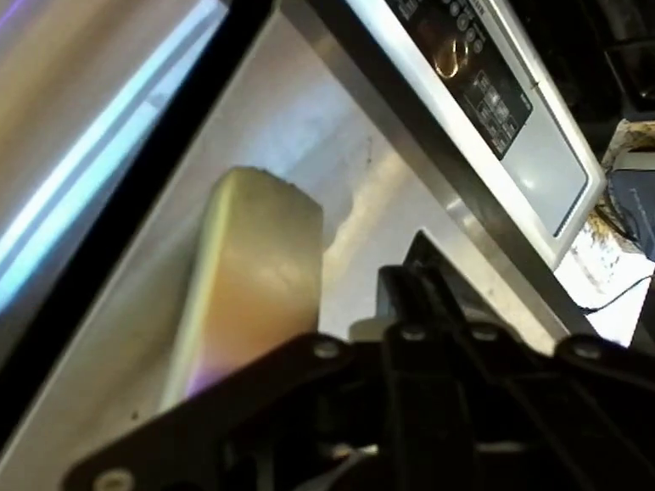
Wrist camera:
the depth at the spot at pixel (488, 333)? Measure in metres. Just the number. 0.128
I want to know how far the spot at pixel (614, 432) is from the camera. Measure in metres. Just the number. 0.092
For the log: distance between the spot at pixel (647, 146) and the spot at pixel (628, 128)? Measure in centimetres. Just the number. 4.9
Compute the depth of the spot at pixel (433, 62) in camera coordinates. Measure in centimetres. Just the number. 65.2
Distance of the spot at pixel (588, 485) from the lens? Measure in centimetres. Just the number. 8.0
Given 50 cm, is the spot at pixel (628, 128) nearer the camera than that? Nope.
